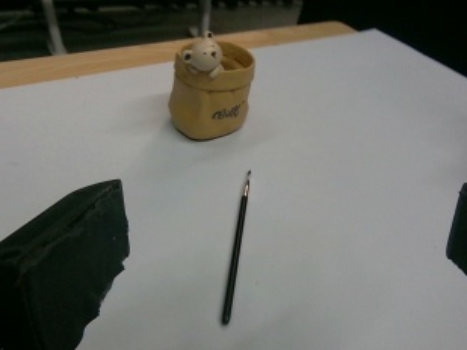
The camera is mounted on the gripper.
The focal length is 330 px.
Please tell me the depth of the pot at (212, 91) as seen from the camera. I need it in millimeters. 308mm.
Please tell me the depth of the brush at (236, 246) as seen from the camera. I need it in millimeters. 258mm.
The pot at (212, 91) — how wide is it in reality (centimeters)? 7.6cm.
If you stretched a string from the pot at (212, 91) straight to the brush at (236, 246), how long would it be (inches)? 5.8in.
